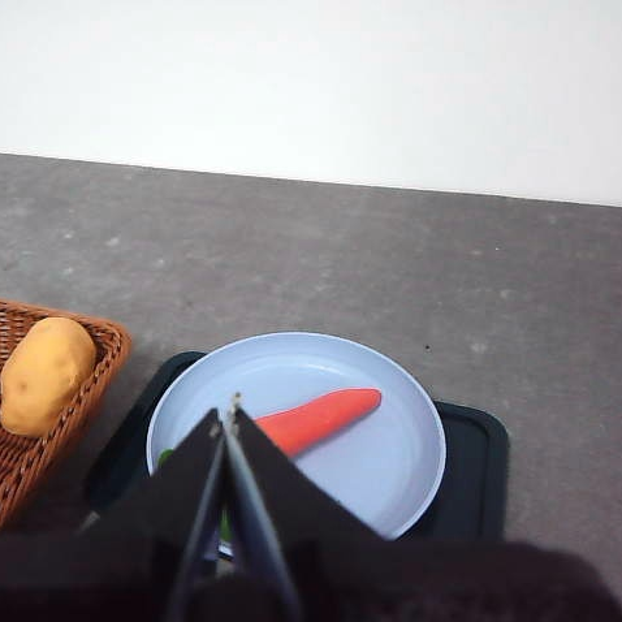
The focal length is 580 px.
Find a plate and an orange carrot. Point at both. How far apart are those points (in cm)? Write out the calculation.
Plate: pixel (385, 467), depth ≈ 39.7 cm
Orange carrot: pixel (319, 420), depth ≈ 40.7 cm
Gap across the image ≈ 5.2 cm
Depth gap = 40.7 − 39.7 = 1.0 cm
Straight-line distance = √(gap across the image² + depth gap²) = √(5.2² + 1.0²) = 5.3 cm
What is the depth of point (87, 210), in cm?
77.3
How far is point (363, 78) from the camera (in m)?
0.677
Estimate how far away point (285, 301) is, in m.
0.574
